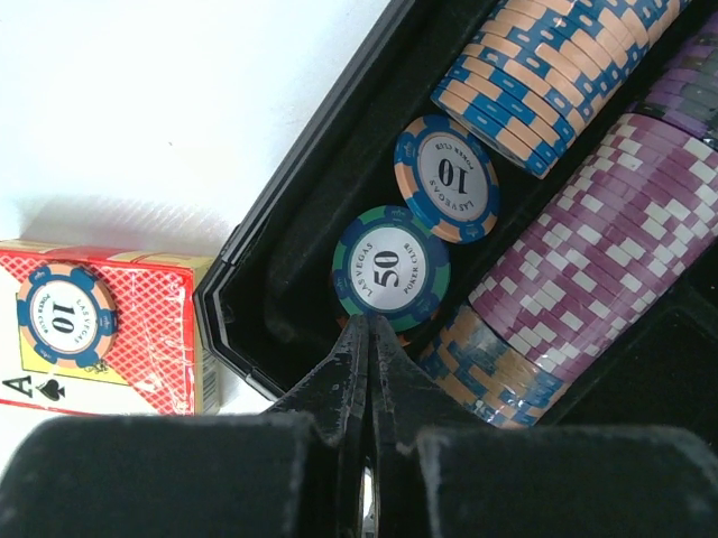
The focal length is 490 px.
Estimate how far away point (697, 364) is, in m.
0.157
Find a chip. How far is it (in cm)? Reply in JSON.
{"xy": [64, 299], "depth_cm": 17.6}
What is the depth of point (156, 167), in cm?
18.5
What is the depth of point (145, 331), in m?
0.177
